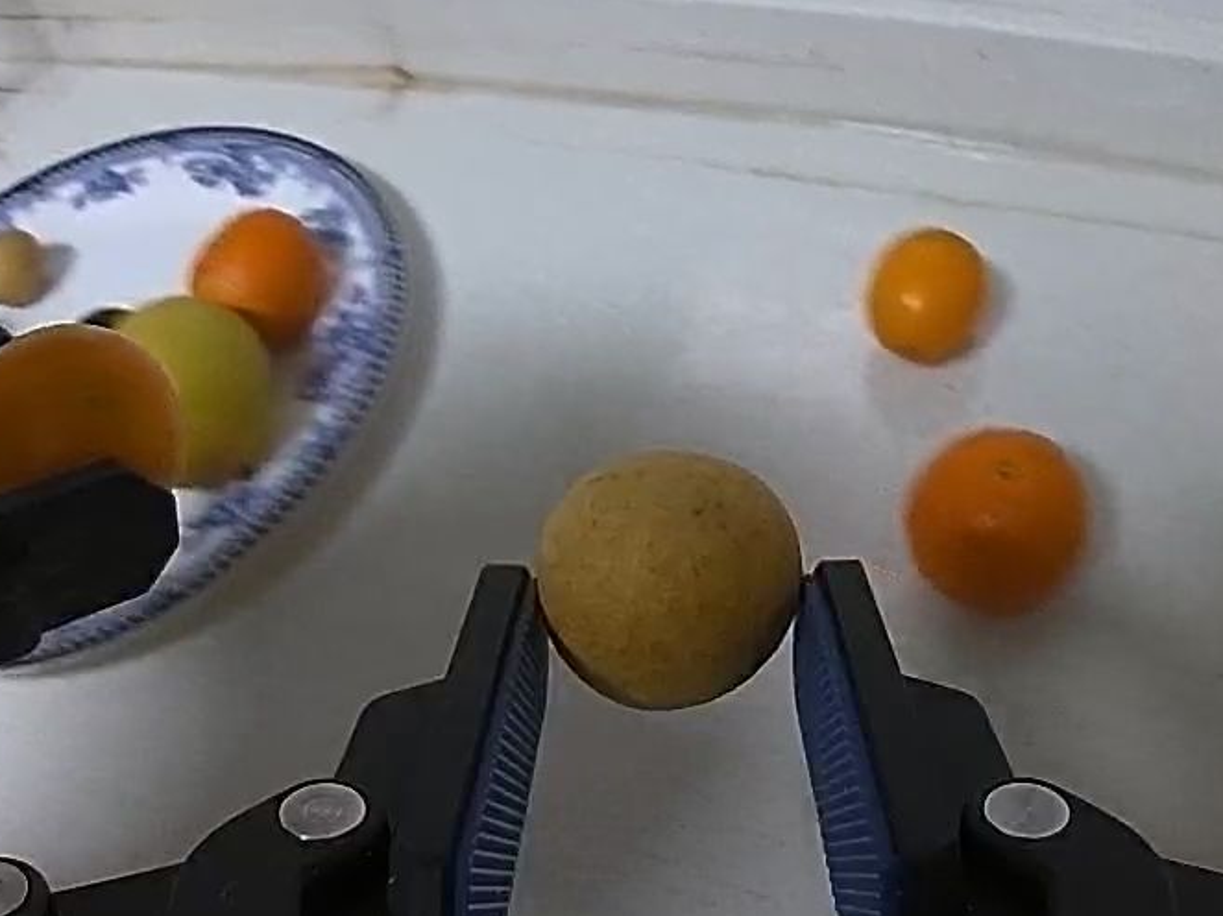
- Counting items across the picture from one side, which side, right or left, should you count from for the large orange @ 996,506 to be counted after the small tan fruit @ 667,566?
[A] left
[B] right
- A
- Where should a robot be, right or left of the blue-patterned white plate @ 122,215, to pull it away from the side edge of the picture it's nearest?
[A] left
[B] right
- B
- If you stuck a marker halfway between the small tan fruit @ 667,566 and the large orange @ 996,506, which side of the marker would the small tan fruit @ 667,566 be on, right or left?
[A] right
[B] left
- B
